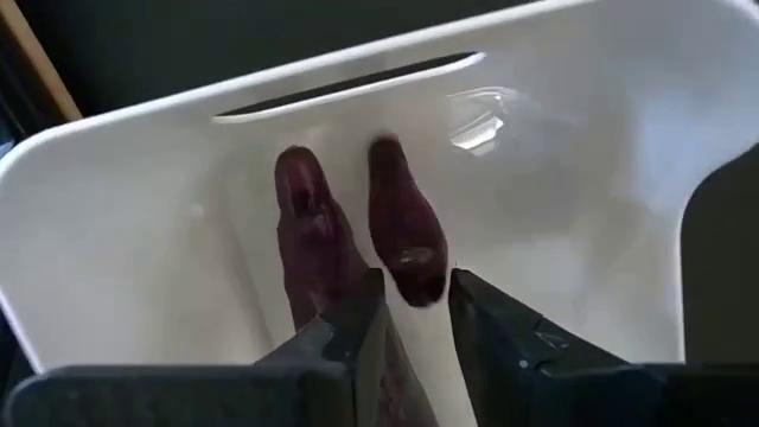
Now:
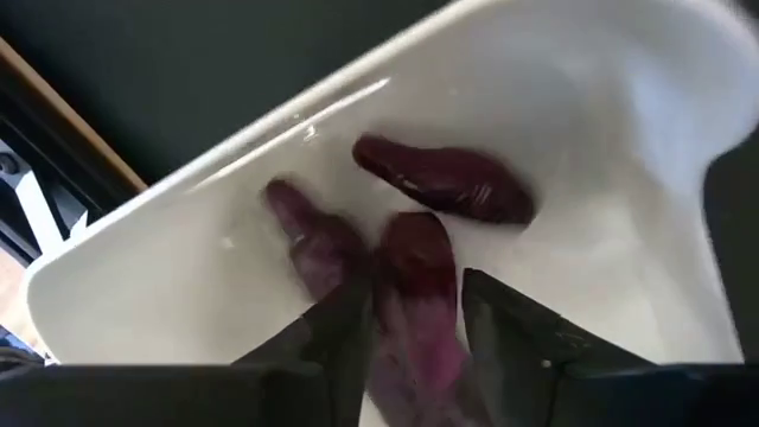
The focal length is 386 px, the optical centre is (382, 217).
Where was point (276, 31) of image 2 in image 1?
[308, 20]
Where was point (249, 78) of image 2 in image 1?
[264, 55]
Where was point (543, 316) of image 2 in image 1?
on the gripper
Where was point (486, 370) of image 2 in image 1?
on the gripper
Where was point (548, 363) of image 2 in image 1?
on the gripper
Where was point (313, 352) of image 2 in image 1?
on the gripper
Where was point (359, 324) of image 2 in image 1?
on the gripper
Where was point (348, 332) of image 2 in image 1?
on the gripper
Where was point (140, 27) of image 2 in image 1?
out of view
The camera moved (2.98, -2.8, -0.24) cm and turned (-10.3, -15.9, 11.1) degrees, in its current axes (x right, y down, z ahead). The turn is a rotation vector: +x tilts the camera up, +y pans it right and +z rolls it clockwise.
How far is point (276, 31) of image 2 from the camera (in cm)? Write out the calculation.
Same point in image 1: (308, 20)
Lens distortion: small
Corrected for the turn = (308, 20) rotated by (10.3, 15.9, -11.1) degrees = (367, -60)
Parallax in x = 367 - 276 = 91 px
Pixels from centre = 367 - 382 = -15 px
Depth = (focal length × move right - pixels from centre × move ahead) / parallax = (386 × 2.98 - (-15) × (-0.24)) / 91 = (1150.28 - 3.6) / 91 = 1146.68 / 91 = 12.6 cm
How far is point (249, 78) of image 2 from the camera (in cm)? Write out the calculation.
Same point in image 1: (264, 55)
Lens distortion: small
Corrected for the turn = (264, 55) rotated by (10.3, 15.9, -11.1) degrees = (333, -4)
Parallax in x = 333 - 249 = 84 px
Pixels from centre = 333 - 382 = -49 px
Depth = (focal length × move right - pixels from centre × move ahead) / parallax = (386 × 2.98 - (-49) × (-0.24)) / 84 = (1150.28 - 11.76) / 84 = 1138.52 / 84 = 13.6 cm
